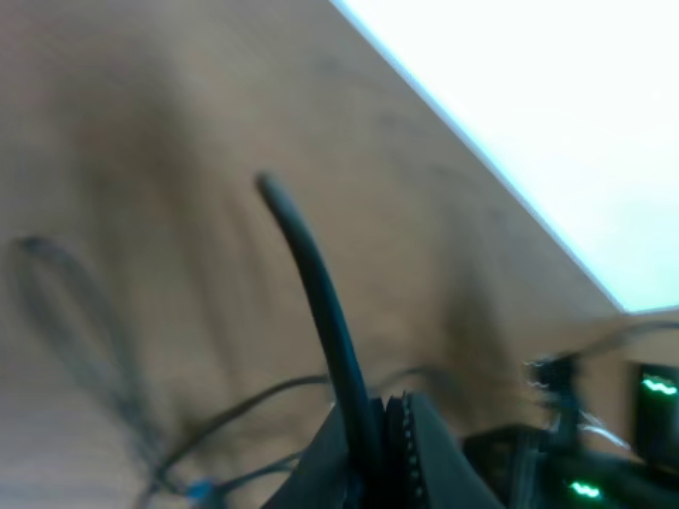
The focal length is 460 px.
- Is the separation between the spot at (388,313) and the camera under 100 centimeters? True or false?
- True.
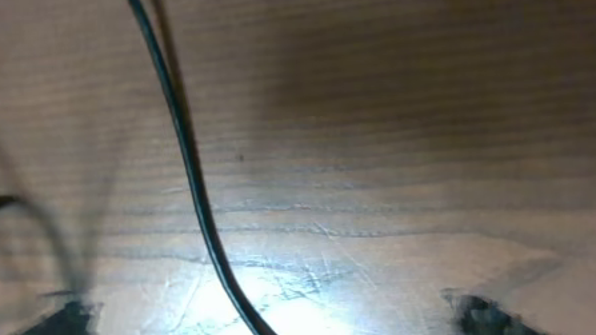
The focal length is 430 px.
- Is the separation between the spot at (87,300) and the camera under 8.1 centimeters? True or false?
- False.
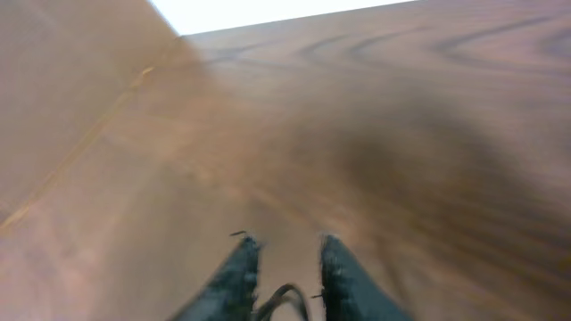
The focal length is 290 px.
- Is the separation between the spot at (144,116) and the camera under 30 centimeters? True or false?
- False.
